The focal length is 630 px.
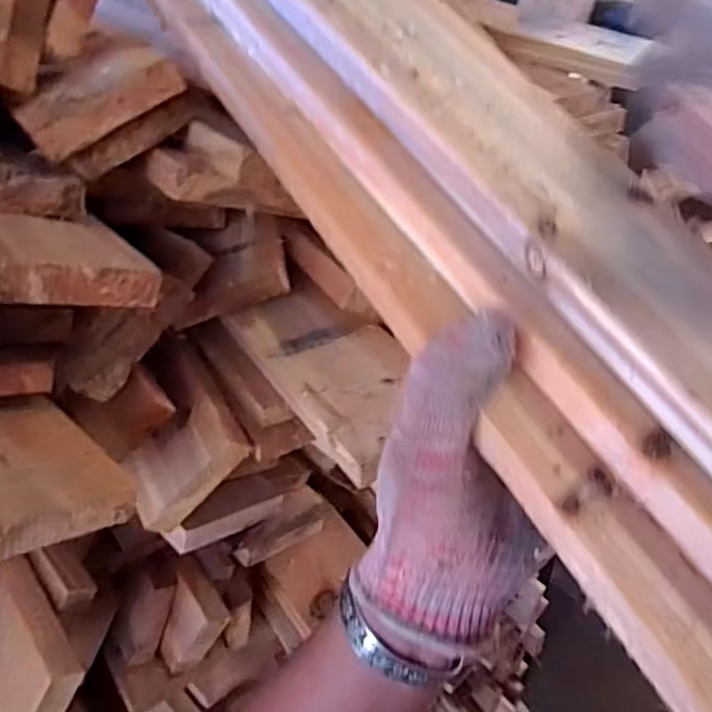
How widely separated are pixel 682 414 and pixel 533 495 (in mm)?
56

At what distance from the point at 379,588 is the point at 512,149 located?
18.5 cm

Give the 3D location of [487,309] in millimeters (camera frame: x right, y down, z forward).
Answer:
(50, -17, 226)

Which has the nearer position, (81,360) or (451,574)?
(451,574)

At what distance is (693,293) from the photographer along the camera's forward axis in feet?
0.707

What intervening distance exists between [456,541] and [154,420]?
0.198 meters

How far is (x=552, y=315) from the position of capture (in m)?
0.222

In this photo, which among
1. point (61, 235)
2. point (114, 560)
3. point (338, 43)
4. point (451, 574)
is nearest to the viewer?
point (451, 574)

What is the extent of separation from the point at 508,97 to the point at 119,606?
443mm

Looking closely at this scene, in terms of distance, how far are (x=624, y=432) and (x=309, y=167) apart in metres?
0.170

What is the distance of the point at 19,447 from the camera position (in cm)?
29.8

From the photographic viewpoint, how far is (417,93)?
0.258 meters

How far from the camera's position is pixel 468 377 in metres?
0.206

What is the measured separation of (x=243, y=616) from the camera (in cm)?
51.8

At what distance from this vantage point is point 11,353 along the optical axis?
310 millimetres

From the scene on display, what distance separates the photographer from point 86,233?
1.055ft

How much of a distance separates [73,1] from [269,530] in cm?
35.6

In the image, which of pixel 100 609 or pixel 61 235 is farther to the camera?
pixel 100 609

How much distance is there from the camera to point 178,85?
32.0cm

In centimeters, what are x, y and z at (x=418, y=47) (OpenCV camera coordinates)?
(2.9, -13.8, 27.7)

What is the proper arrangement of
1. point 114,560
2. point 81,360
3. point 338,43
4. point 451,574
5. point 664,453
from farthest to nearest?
point 114,560
point 81,360
point 338,43
point 451,574
point 664,453

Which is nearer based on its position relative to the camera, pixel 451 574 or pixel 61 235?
pixel 451 574

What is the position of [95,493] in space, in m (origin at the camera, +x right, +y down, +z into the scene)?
(-0.102, 0.056, 0.278)
